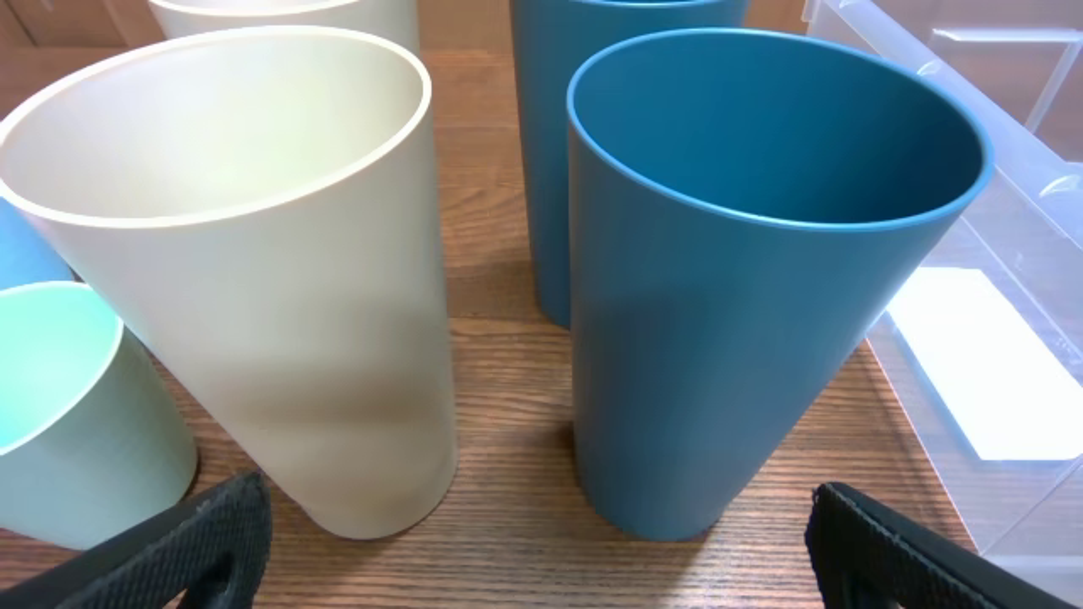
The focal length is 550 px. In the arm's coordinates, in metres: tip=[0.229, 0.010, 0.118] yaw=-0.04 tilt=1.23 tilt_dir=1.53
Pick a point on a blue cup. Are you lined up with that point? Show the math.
Blue cup: pixel (780, 168)
Going straight down, the gripper lands: below the picture
Gap right in the picture: about 0.073 m
Gap up in the picture: about 0.108 m
Picture right, in the arm's axes = (cos(yaw), sin(yaw)) = (cos(-0.04), sin(-0.04)) = (0.999, -0.040)
Picture up, in the arm's axes = (-sin(yaw), cos(yaw)) = (0.040, 0.999)
Move = gap right * picture right + gap up * picture up = 0.073 * (0.999, -0.040) + 0.108 * (0.040, 0.999) = (0.077, 0.105) m
New position = tip + move = (0.229, 0.010) + (0.077, 0.105) = (0.306, 0.115) m
Length of the move = sqrt(0.077^2 + 0.105^2) = 0.130 m
Lined up (within 0.02 m)? 0.130 >= 0.02, so no
